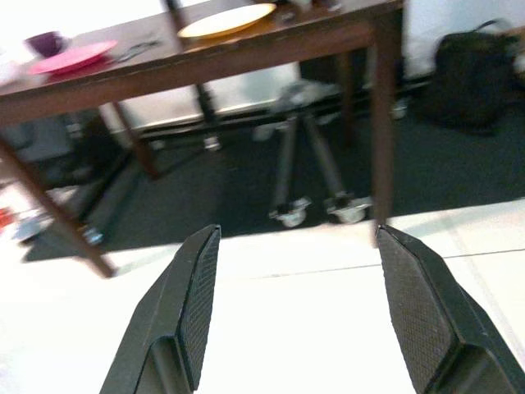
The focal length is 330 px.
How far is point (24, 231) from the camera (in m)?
1.38
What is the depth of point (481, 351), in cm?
6.4
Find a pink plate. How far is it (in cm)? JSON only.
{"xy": [72, 56], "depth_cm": 82.6}
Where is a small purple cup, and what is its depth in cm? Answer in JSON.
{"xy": [45, 42], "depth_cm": 87.1}
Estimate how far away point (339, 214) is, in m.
1.04
